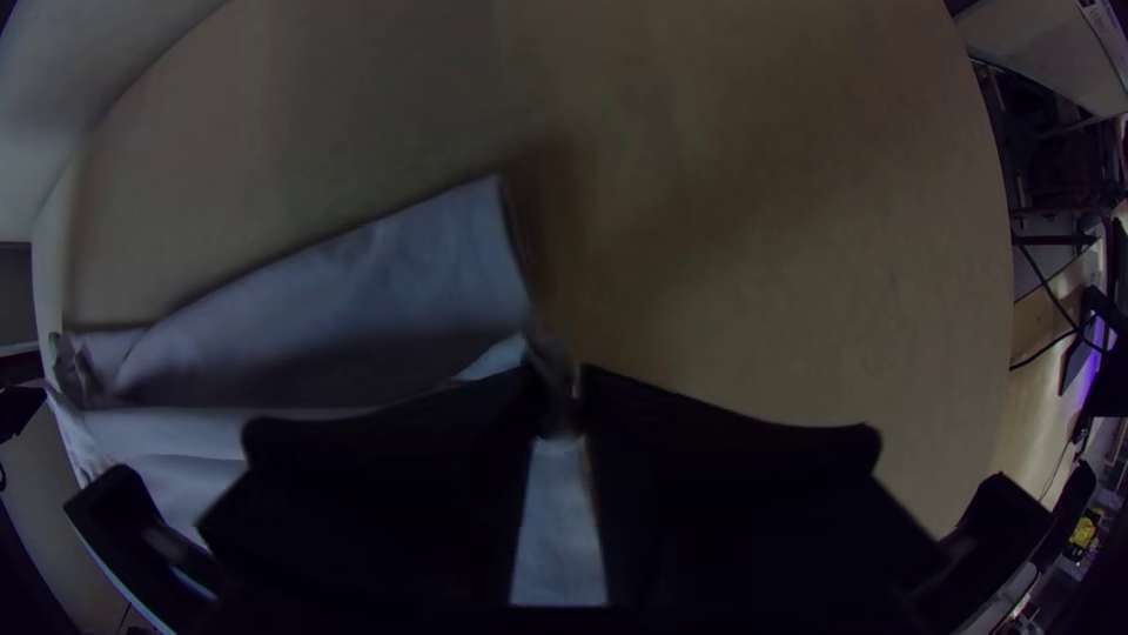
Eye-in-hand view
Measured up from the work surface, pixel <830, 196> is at 0.0 centimeters.
